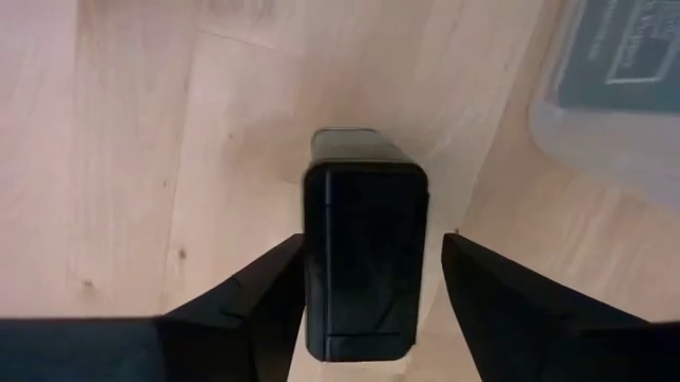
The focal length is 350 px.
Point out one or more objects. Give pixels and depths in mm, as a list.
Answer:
- upright black boxy spice container (364, 255): 87 mm

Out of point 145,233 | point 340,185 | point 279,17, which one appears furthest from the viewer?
point 145,233

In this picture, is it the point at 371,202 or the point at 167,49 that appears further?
the point at 167,49

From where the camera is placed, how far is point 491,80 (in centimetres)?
15.6

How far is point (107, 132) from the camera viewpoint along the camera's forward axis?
15.2 centimetres

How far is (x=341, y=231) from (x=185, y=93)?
0.355ft

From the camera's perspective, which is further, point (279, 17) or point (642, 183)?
point (642, 183)

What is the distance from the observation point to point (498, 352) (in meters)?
0.075

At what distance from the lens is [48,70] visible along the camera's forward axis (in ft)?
0.473

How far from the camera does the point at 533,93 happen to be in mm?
159

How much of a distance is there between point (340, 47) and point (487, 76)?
68mm

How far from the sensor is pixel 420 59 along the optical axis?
0.499 ft

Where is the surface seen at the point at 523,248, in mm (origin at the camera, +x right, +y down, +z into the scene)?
(95, 29, 181)

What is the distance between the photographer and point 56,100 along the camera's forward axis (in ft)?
0.484

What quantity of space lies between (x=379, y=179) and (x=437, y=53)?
0.096m

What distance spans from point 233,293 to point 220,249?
0.368 feet

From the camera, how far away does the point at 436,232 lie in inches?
6.90

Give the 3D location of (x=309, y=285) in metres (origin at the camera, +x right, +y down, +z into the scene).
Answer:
(-0.009, 0.024, 0.090)
